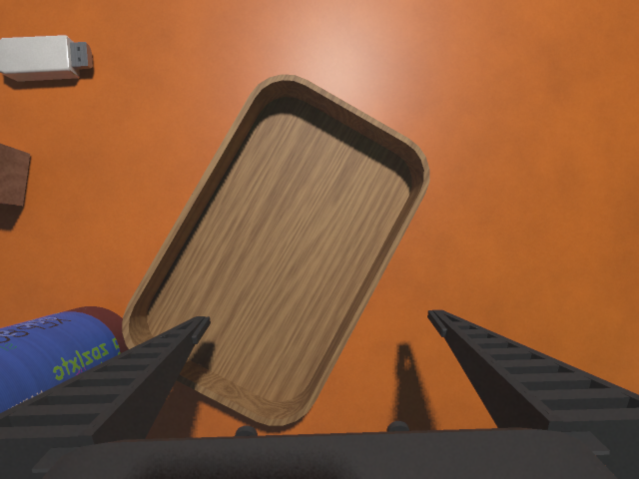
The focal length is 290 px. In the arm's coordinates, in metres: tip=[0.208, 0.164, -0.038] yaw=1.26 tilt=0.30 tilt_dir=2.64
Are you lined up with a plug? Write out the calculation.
Plug: at (43, 58)
Going straight down, the gripper lands at: (316, 304)
Offset right in the picture ≈ -0.150 m
Offset up in the picture ≈ 0.144 m
Picture right, in the arm's axes = (cos(yaw), sin(yaw)) = (cos(1.26), sin(1.26)) = (0.306, 0.952)
Picture up, in the arm's axes = (-sin(yaw), cos(yaw)) = (-0.952, 0.306)
Move = offset right × picture right + offset up × picture up = -0.150 × (0.306, 0.952) + 0.144 × (-0.952, 0.306) = (-0.183, -0.099) m
Goal = tip + move = (0.208, 0.164) + (-0.183, -0.099) = (0.025, 0.065) m
Length of the move = √((-0.183)² + (-0.099)²) = 0.208 m
Lined up (within 0.02 m)? 0.208 ≥ 0.02, so no
